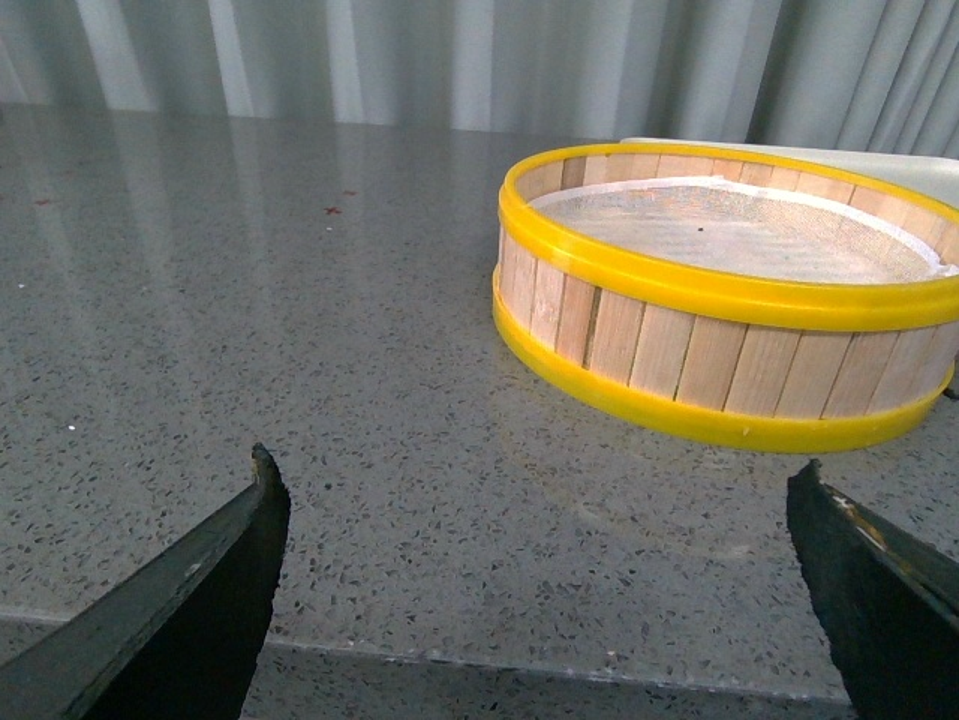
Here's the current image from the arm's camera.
In the pointing direction, the distance still to close between the jaws and the steamer basket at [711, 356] is 10.6 centimetres.
The left/right gap between the gripper fingers and the steamer basket measures 7.3 centimetres right.
